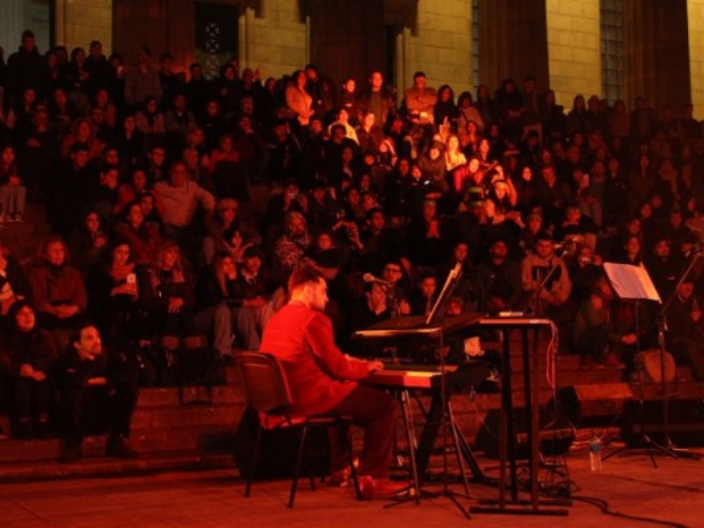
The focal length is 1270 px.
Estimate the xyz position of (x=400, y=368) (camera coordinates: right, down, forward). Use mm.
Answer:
(359, 771, 9377)

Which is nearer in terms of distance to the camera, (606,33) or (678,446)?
(678,446)

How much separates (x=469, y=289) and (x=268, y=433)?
6.47 metres

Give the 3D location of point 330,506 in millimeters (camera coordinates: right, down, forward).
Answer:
(-150, 1721, 9054)

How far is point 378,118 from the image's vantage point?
22.7 m

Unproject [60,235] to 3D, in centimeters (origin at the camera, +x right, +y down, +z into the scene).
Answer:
(-342, -33, 1485)

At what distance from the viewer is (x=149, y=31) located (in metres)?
24.6

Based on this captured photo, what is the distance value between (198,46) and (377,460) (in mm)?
22852

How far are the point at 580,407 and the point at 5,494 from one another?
5664 millimetres

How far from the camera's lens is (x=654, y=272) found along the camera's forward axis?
18409mm

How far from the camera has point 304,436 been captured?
29.6 feet

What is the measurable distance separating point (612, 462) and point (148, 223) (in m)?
6.44

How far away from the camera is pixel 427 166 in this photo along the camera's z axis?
68.4 ft

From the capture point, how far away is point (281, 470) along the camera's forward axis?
10.4 m

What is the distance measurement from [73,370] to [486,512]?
4787 mm

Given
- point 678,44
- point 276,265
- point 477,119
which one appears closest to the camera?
point 276,265

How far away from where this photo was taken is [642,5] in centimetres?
3185

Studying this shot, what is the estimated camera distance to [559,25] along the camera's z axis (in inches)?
1440

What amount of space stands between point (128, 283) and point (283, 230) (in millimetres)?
3364

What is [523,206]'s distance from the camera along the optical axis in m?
20.6

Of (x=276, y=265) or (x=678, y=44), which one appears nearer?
(x=276, y=265)

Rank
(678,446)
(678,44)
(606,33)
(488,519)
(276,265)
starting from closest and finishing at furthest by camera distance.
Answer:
(488,519) → (678,446) → (276,265) → (678,44) → (606,33)

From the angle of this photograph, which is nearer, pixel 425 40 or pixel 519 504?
pixel 519 504
